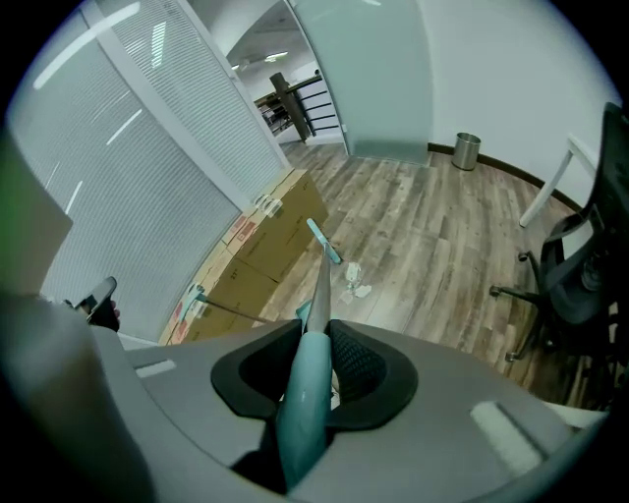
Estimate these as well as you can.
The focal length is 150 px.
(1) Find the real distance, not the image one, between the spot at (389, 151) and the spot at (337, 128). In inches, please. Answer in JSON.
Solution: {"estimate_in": 42.9}
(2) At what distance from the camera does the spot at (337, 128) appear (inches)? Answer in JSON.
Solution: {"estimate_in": 73.7}
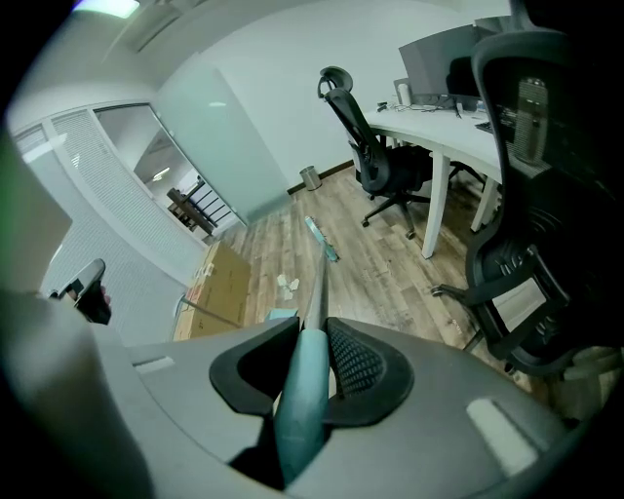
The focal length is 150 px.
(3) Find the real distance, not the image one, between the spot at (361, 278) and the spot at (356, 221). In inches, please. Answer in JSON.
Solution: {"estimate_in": 22.5}
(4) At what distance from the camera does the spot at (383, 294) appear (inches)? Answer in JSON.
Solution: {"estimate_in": 32.8}
